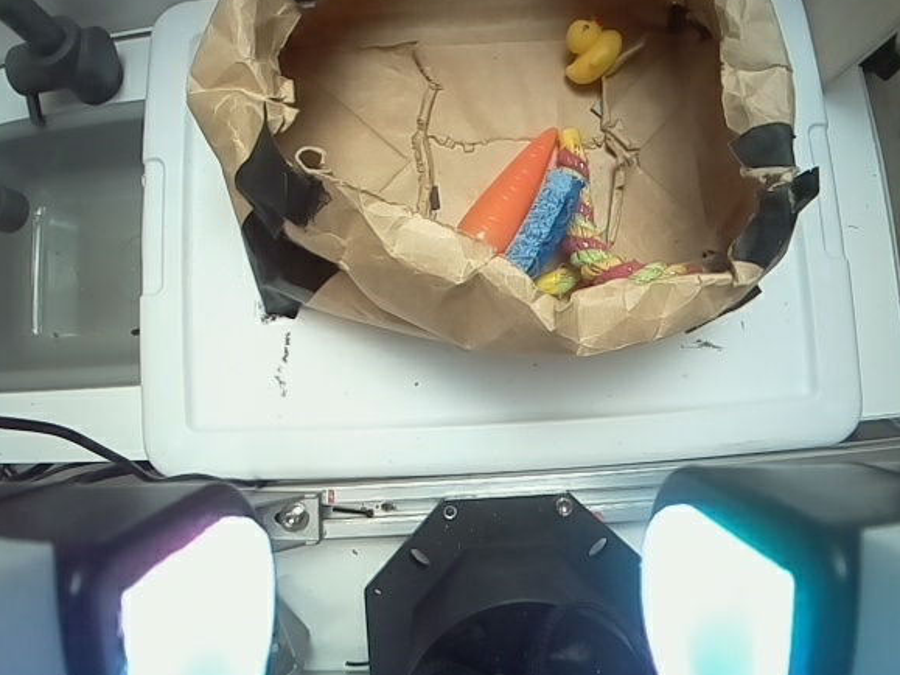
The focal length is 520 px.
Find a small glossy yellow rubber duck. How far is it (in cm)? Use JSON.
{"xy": [596, 45], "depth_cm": 28.5}
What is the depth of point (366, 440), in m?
0.29
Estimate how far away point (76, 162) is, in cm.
32.9
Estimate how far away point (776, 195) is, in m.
0.19
